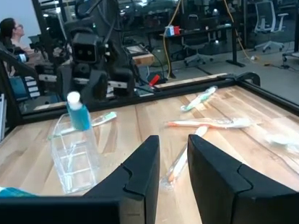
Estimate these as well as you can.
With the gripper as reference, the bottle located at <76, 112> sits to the left.
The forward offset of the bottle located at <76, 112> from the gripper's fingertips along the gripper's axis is 0.24 meters.
